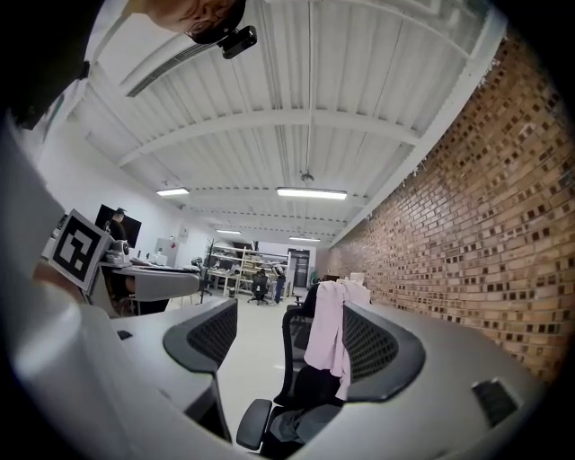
depth of the spot at pixel (185,218) = 4.40 metres
viewer distance to the spot at pixel (220,218) = 4.94 metres
range to the spot at pixel (260,301) = 4.37 metres
the spot at pixel (384,234) distance from lens = 1.91 metres
the spot at pixel (253,332) vs the spot at pixel (267,143) farther = The spot at pixel (253,332)
the spot at pixel (267,143) → the spot at pixel (340,154) length = 1.12 metres
the spot at pixel (340,154) camera distance = 1.84 metres
